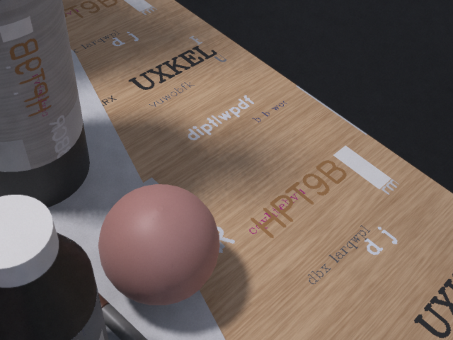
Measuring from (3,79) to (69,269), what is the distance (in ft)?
0.366

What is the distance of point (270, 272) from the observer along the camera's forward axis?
322 mm

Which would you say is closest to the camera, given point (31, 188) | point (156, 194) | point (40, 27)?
point (40, 27)

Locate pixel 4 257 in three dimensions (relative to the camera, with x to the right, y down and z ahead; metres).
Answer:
(-0.073, 0.029, 0.168)

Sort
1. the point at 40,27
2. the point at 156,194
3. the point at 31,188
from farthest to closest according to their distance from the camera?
1. the point at 31,188
2. the point at 156,194
3. the point at 40,27

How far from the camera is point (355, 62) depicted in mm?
1815

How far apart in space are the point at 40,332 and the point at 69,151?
0.149 m

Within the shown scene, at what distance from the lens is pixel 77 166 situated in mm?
333

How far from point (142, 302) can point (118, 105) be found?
0.185 metres

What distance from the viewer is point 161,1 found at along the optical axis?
0.505 meters

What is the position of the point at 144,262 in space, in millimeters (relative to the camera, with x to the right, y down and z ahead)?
(-41, 46, 253)

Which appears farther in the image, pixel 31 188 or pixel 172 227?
pixel 31 188

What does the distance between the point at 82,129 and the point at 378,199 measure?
21.1cm

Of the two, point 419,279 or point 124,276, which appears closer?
point 124,276

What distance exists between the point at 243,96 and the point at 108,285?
0.196 meters

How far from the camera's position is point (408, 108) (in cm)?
168.1

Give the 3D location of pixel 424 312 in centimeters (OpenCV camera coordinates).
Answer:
(12.1, 8.7, 31.4)

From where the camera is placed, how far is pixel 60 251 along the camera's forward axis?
0.627 ft

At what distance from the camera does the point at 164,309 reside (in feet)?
0.974

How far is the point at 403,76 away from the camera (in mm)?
1790

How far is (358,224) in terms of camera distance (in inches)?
13.86

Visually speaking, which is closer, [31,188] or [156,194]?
[156,194]

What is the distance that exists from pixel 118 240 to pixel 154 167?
116mm
